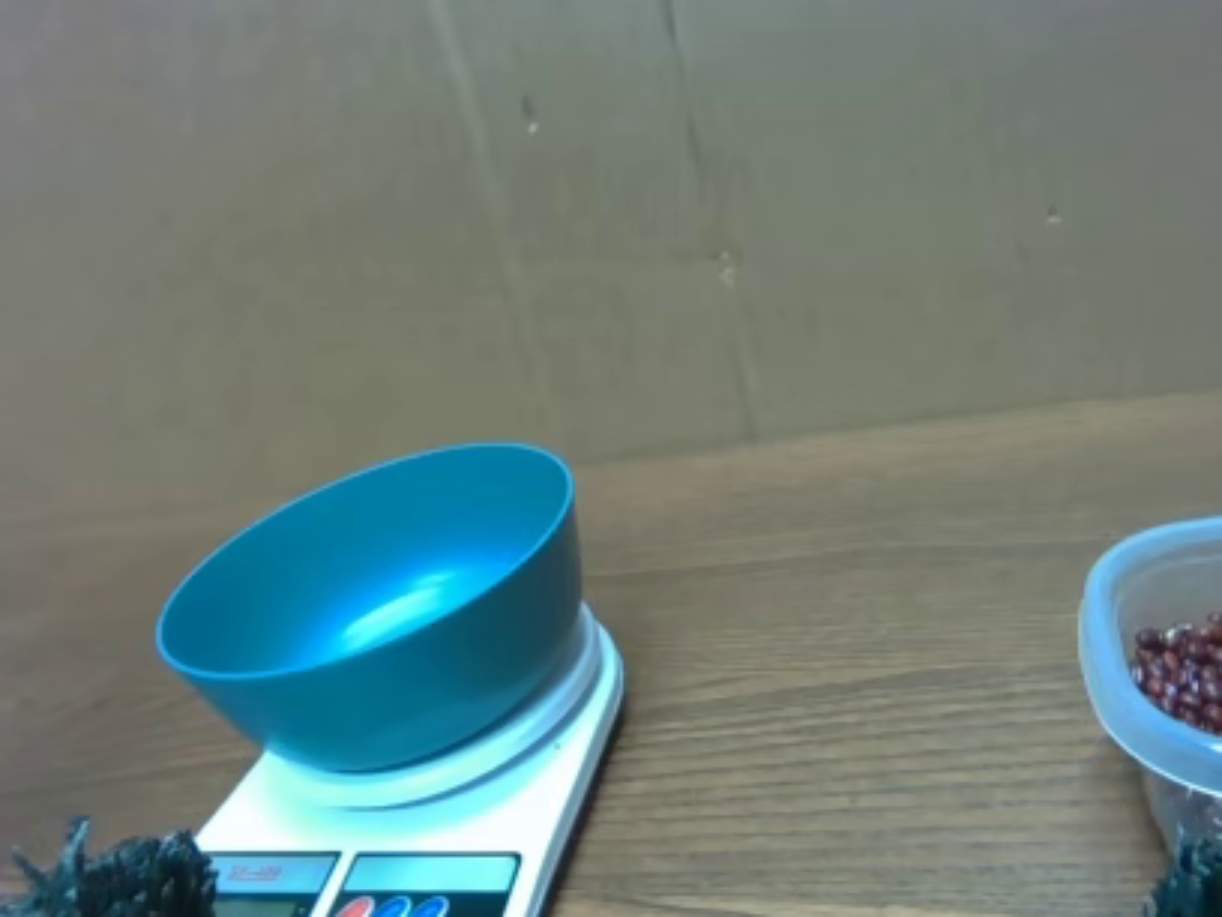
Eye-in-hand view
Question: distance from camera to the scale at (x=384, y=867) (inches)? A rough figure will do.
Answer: Looks like 14 inches.

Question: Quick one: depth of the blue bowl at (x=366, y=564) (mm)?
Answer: Roughly 461 millimetres from the viewpoint.

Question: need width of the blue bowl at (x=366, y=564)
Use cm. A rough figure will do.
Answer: Something like 14 centimetres.

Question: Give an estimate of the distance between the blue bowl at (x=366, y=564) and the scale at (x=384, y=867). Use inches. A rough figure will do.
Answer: Estimated: 6 inches.

